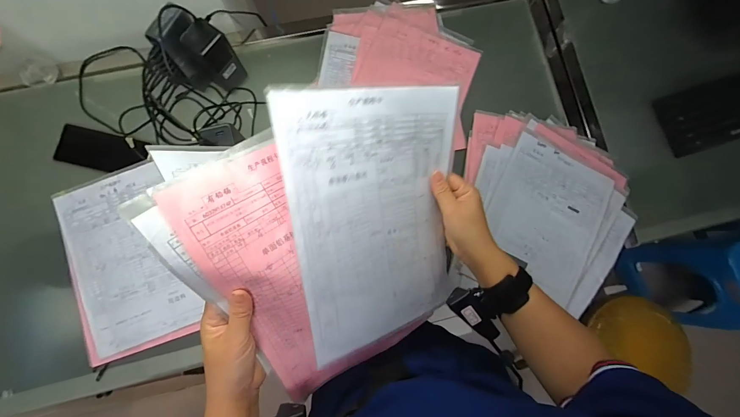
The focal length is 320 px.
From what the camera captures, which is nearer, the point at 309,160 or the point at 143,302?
the point at 309,160

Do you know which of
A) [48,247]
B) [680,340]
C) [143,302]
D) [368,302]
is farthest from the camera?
[680,340]

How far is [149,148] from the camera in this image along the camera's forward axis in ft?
1.080

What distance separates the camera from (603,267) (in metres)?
0.628

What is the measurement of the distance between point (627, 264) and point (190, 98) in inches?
67.41

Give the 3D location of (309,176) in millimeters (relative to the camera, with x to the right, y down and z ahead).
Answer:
(-63, -33, 334)

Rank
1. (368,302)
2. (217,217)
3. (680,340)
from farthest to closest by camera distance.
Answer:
(680,340), (368,302), (217,217)

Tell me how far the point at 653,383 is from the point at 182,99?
752mm

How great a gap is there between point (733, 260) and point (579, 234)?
2.830 ft

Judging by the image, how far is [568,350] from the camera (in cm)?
35.6

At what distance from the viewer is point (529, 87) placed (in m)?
0.669

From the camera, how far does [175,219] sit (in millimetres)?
281

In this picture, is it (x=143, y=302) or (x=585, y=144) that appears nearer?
(x=143, y=302)

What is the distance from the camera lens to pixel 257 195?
330mm

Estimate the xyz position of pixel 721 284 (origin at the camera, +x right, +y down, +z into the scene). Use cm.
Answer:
(123.3, 26.5, 113.9)

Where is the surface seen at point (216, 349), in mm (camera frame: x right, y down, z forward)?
(-152, 139, 321)

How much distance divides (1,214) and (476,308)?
2.777ft

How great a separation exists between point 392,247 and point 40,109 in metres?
0.733

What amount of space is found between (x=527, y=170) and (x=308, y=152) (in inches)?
18.68

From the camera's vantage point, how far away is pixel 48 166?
63.3 cm

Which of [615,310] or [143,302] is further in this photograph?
[615,310]

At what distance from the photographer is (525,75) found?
2.197 feet

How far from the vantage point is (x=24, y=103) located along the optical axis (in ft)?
2.016
